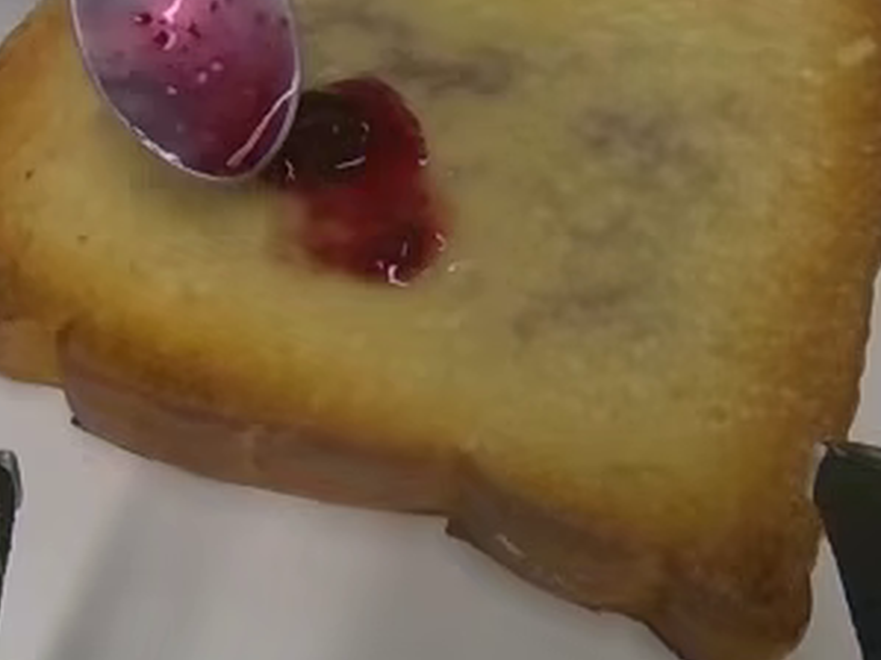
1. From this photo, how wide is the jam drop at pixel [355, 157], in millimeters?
around 17 mm
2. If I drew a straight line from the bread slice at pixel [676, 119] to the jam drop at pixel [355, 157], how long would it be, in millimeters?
around 42 mm
